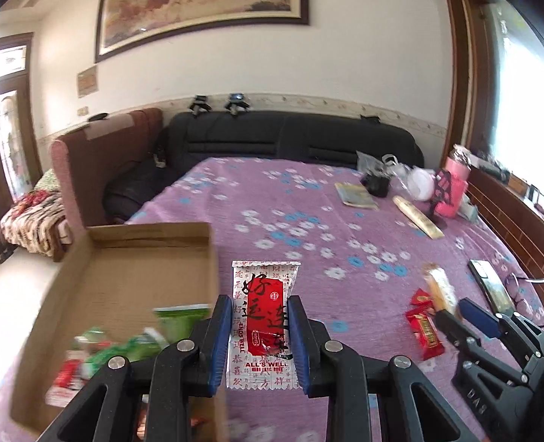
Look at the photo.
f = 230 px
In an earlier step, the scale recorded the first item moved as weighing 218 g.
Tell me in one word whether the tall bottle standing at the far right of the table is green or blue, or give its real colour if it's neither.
Pink
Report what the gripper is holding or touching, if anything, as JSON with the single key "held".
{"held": "red and white packet"}
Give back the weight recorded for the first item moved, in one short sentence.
The first item moved weighed 218 g.
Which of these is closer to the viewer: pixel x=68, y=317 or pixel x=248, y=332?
Pixel x=248, y=332
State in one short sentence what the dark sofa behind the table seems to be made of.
The dark sofa seems to be covered in leather or a similar material.
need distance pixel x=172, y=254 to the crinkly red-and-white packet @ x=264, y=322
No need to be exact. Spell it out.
Two hundred thirty-seven millimetres
